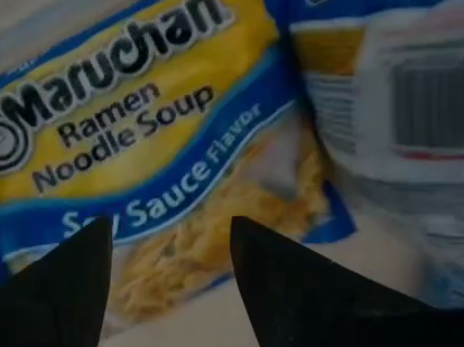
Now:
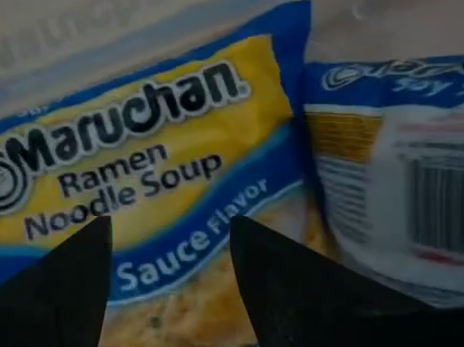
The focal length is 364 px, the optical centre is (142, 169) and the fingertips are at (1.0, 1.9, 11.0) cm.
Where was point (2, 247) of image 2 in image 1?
[16, 202]
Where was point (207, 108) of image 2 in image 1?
[194, 39]
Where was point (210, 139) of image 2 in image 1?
[200, 71]
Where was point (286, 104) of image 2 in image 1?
[272, 26]
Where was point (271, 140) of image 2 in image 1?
[260, 65]
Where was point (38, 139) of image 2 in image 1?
[31, 94]
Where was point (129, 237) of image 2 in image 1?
[134, 178]
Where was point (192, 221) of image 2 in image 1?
[192, 153]
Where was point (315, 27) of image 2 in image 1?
out of view
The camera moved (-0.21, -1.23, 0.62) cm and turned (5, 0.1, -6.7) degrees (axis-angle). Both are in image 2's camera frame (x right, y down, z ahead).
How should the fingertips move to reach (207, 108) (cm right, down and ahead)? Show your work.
Same point in image 1: (194, 39)
Lens distortion: small
With the camera's turn undone = (194, 39) rotated by (-5, -0.1, 6.7) degrees = (205, 80)
Parallax in y = 80 - 108 = -28 px
Pixels from centre = 80 - 169 = -89 px
Depth = (focal length * move down - pixels from centre * move ahead) / parallax = (364 * (-1.23) - (-89) * 0.62) / (-28) = (-447.72 - (-55.18)) / (-28) = -392.54 / (-28) = 14.0 cm
Right of the camera = (x - centre x) * depth / focal length = (207 - 142) * 14.0 / 364 = 2.5 cm
Down from the camera = (y - centre y) * depth / focal length = (108 - 169) * 14.0 / 364 = -2.3 cm
Offset = (right, down, depth) - fingertips = (2.5, -2.3, 14.0) - (1.0, 1.9, 11.0) = (1.5, -4.2, 3.0) cm
Would the fingertips close on that exact spot? no
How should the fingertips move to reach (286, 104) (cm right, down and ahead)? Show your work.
Same point in image 1: (272, 26)
Lens distortion: small
With the camera's turn undone = (272, 26) rotated by (-5, -0.1, 6.7) degrees = (281, 77)
Parallax in y = 77 - 104 = -27 px
Pixels from centre = 77 - 169 = -92 px
Depth = (focal length * move down - pixels from centre * move ahead) / parallax = (364 * (-1.23) - (-92) * 0.62) / (-27) = (-447.72 - (-57.04)) / (-27) = -390.68 / (-27) = 14.5 cm
Right of the camera = (x - centre x) * depth / focal length = (286 - 142) * 14.5 / 364 = 5.7 cm
Down from the camera = (y - centre y) * depth / focal length = (104 - 169) * 14.5 / 364 = -2.6 cm
Offset = (right, down, depth) - fingertips = (5.7, -2.6, 14.5) - (1.0, 1.9, 11.0) = (4.7, -4.5, 3.5) cm
Would the fingertips close on that exact spot? no
